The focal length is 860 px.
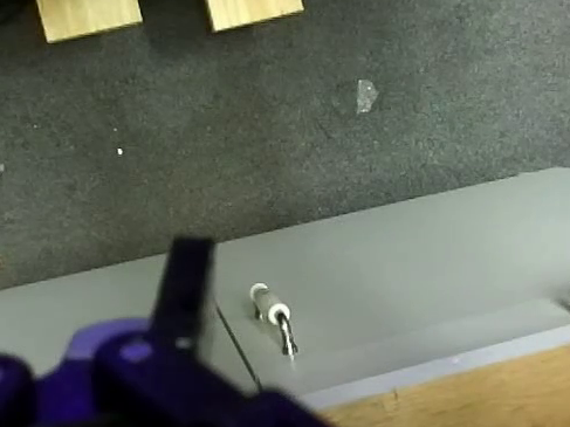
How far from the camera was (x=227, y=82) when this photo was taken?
132.3 cm

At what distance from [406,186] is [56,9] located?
60.3 cm

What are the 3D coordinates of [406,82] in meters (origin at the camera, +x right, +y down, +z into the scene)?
(0.194, -0.210, 1.375)

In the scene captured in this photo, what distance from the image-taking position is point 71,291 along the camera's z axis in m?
1.10

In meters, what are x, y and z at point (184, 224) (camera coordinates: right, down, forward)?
(-0.156, 0.016, 1.322)

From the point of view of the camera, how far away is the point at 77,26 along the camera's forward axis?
122.9 cm

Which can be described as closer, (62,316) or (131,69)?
(62,316)

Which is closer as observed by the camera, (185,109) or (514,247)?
(514,247)

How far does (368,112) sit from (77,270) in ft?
1.69

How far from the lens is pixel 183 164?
4.320 ft

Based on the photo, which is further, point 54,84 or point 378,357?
point 54,84

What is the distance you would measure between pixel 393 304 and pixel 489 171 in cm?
73.0

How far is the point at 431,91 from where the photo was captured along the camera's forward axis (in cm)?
138.3

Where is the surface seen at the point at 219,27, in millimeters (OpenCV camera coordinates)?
(-95, -268, 1227)

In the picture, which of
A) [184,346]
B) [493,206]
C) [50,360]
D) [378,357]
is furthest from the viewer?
[493,206]

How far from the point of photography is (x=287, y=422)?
0.10m

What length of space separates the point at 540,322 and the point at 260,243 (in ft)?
2.09

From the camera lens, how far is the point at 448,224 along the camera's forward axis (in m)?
1.04

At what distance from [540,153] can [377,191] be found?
11.12 inches

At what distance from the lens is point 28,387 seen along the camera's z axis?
0.354ft

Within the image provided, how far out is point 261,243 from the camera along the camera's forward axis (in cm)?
120.1

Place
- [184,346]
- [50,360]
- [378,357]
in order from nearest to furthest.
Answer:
[184,346] → [378,357] → [50,360]

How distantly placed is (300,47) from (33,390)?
126.4 cm
